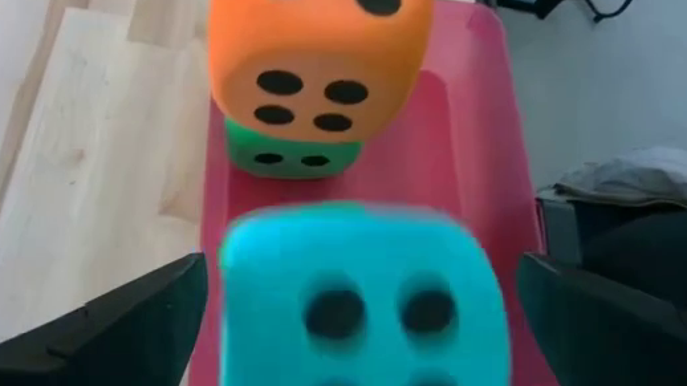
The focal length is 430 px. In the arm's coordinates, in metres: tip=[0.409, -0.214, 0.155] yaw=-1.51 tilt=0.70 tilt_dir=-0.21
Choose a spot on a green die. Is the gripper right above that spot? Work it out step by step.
Green die: pixel (271, 157)
Where the gripper would land: (358, 271)
Offset right in the image: about -0.015 m
Offset up in the image: about 0.082 m
Image right, in the arm's axes = (cos(yaw), sin(yaw)) = (cos(-1.51), sin(-1.51)) = (0.061, -0.998)
Image up, in the arm's axes = (-sin(yaw), cos(yaw)) = (0.998, 0.061)
Move = offset right * image right + offset up * image up = -0.015 * (0.061, -0.998) + 0.082 * (0.998, 0.061) = (0.081, 0.020) m
New position = tip + move = (0.409, -0.214) + (0.081, 0.020) = (0.490, -0.194) m
Distance to move = sqrt(0.081^2 + 0.020^2) = 0.083 m
Lined up (within 0.02 m)? 0.083 >= 0.02, so no
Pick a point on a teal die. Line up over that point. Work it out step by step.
Teal die: pixel (365, 326)
Where the gripper would land: (358, 271)
Offset right in the image: about 0.001 m
Offset up in the image: about -0.014 m
Image right, in the arm's axes = (cos(yaw), sin(yaw)) = (cos(-1.51), sin(-1.51)) = (0.061, -0.998)
Image up, in the arm's axes = (-sin(yaw), cos(yaw)) = (0.998, 0.061)
Move = offset right * image right + offset up * image up = 0.001 * (0.061, -0.998) + (-0.014) * (0.998, 0.061) = (-0.014, -0.002) m
New position = tip + move = (0.409, -0.214) + (-0.014, -0.002) = (0.395, -0.216) m
Distance to move = sqrt((-0.014)^2 + (-0.002)^2) = 0.014 m
Lined up before moving (within 0.02 m)? 0.014 < 0.02, so yes
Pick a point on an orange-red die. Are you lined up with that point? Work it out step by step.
Orange-red die: pixel (320, 12)
Where the gripper would land: (358, 271)
Offset right in the image: about -0.011 m
Offset up in the image: about 0.084 m
Image right, in the arm's axes = (cos(yaw), sin(yaw)) = (cos(-1.51), sin(-1.51)) = (0.061, -0.998)
Image up, in the arm's axes = (-sin(yaw), cos(yaw)) = (0.998, 0.061)
Move = offset right * image right + offset up * image up = -0.011 * (0.061, -0.998) + 0.084 * (0.998, 0.061) = (0.083, 0.016) m
New position = tip + move = (0.409, -0.214) + (0.083, 0.016) = (0.492, -0.198) m
Distance to move = sqrt(0.083^2 + 0.016^2) = 0.085 m
Lined up (within 0.02 m)? 0.085 >= 0.02, so no
